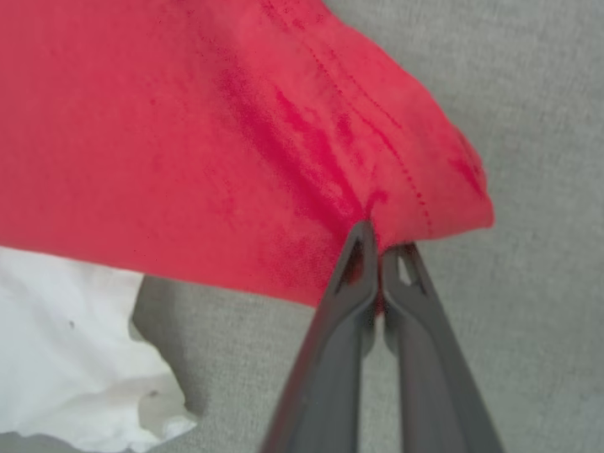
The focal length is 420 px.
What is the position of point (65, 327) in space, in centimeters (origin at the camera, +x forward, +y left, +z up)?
(18.3, 9.4, -4.1)

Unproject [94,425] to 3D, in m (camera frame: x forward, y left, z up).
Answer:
(0.178, 0.081, -0.079)

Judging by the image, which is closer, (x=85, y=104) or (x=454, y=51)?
(x=454, y=51)

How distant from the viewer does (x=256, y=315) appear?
170 millimetres

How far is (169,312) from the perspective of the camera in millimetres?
177

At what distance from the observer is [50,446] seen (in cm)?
19.4

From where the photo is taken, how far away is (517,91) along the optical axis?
14.3 centimetres

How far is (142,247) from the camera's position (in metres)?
0.179

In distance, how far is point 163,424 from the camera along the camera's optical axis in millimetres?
171

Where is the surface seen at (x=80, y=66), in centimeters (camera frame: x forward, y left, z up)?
(17.1, 8.5, 6.3)

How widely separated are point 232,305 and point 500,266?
10.7 centimetres

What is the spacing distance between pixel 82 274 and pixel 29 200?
0.037 meters

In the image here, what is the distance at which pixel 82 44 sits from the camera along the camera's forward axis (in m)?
0.170

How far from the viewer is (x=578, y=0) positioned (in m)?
0.137

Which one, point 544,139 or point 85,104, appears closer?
point 544,139

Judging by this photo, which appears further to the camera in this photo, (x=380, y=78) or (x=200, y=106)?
(x=200, y=106)

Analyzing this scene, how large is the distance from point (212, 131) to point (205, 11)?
0.045 metres

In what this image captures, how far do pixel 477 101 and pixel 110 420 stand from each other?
0.616 ft

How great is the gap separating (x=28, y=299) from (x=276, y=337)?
4.11 inches

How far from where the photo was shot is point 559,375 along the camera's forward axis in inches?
5.96

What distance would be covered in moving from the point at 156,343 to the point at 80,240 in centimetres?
5.2
